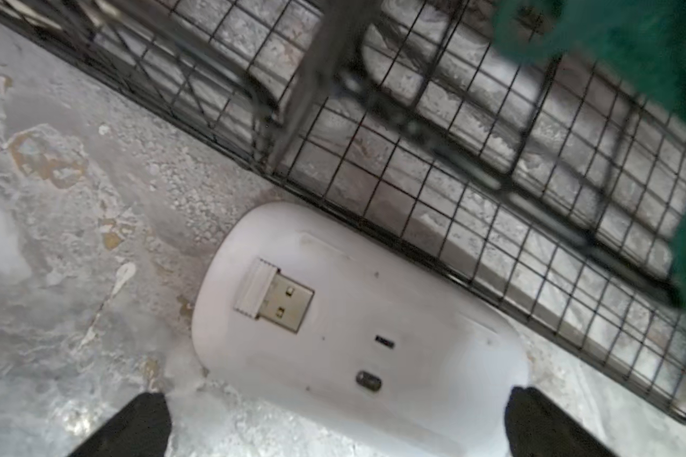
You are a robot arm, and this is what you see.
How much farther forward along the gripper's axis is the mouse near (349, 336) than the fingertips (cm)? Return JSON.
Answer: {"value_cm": 1.4}
